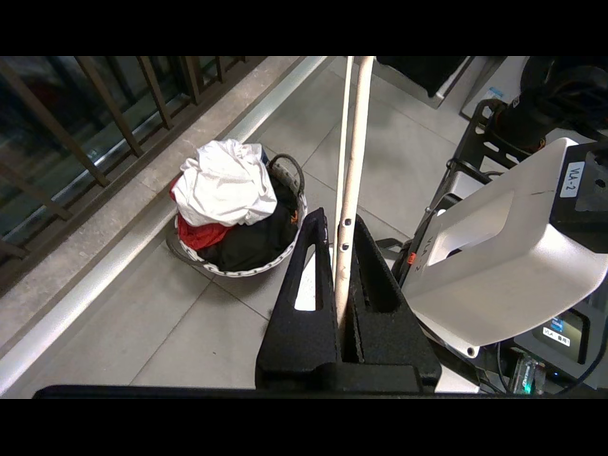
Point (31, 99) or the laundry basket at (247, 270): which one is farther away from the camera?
the laundry basket at (247, 270)

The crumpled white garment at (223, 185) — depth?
78.6 centimeters

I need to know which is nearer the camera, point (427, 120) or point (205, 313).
point (205, 313)

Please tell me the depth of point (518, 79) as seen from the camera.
129.4 centimeters

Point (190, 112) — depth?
97.8 centimeters

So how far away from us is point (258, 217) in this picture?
86.1 centimeters

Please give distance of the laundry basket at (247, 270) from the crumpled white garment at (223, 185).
23.8 centimeters

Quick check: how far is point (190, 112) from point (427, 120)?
116.7 centimeters

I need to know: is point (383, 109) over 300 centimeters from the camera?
no

